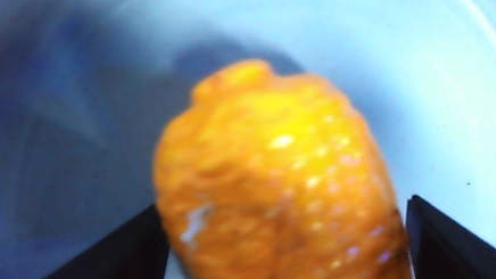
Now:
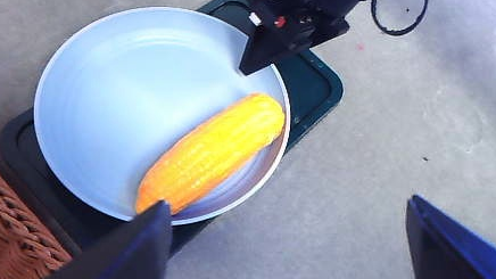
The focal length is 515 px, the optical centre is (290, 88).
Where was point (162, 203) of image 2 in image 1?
on the gripper
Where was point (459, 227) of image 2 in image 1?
on the gripper
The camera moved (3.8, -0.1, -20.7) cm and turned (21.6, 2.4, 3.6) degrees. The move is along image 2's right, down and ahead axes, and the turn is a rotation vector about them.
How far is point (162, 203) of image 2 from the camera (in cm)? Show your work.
Match in image 1: it moves with the camera, so can't triangulate
Depth ≈ 12.1 cm
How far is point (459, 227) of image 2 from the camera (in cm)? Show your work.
Match in image 1: it moves with the camera, so can't triangulate
Depth ≈ 10.3 cm
